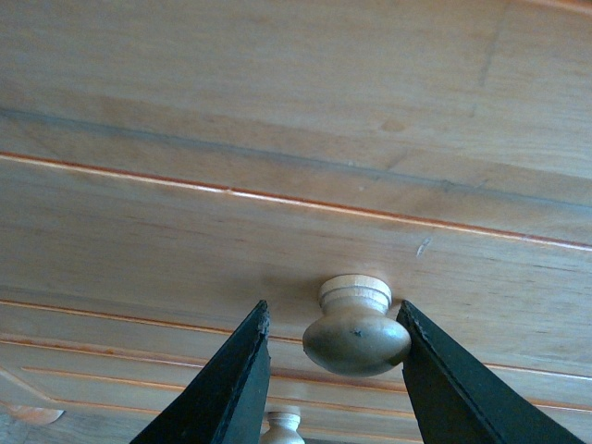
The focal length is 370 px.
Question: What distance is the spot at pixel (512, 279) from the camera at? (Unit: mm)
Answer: That's 86 mm.

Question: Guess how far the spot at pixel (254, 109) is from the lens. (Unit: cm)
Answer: Roughly 6 cm from the viewpoint.

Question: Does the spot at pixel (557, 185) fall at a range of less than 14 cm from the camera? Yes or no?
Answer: yes

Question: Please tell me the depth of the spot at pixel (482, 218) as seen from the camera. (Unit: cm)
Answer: Its depth is about 7 cm.

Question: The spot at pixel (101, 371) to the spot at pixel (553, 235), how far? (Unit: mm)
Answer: Somewhere around 187 mm.

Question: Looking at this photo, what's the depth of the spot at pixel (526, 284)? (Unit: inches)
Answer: Approximately 3 in.

